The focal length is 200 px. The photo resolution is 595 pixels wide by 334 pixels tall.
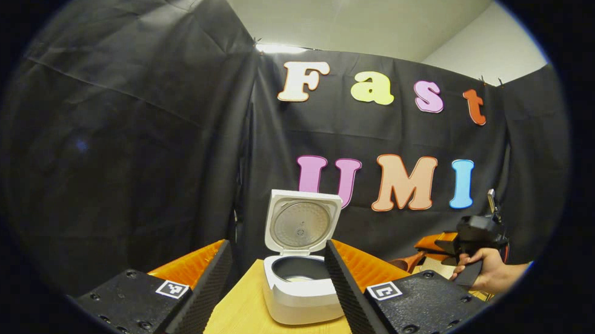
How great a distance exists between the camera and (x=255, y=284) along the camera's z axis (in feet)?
1.905

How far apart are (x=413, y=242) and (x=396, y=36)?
7.301ft

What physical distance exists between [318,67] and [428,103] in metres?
0.666

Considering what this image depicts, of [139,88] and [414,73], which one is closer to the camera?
[139,88]

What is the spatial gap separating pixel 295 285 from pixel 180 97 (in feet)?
2.143

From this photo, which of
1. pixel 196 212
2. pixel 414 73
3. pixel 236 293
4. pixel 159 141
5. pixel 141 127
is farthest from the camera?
pixel 414 73

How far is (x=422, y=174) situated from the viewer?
2.651 feet

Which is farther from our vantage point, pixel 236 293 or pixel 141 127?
pixel 236 293

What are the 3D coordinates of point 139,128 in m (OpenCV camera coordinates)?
(-0.364, -0.097, 0.331)

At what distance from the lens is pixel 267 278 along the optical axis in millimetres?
443

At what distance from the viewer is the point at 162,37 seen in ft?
0.953

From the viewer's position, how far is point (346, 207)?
2.862ft

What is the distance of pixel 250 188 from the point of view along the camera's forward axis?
0.894 metres

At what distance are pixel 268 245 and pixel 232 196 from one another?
0.358 meters

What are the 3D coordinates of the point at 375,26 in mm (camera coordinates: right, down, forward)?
(885, -1669, 1412)

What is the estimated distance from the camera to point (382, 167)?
2.733 feet

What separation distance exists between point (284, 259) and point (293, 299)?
262 mm

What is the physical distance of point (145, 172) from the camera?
0.378 metres

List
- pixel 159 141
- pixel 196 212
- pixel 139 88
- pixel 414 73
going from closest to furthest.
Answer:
1. pixel 139 88
2. pixel 159 141
3. pixel 196 212
4. pixel 414 73

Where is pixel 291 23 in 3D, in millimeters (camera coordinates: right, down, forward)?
(-20, -1780, 1578)

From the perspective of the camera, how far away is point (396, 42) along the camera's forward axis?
5.100ft

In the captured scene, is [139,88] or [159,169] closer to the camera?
[139,88]

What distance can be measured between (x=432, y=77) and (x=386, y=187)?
798 millimetres
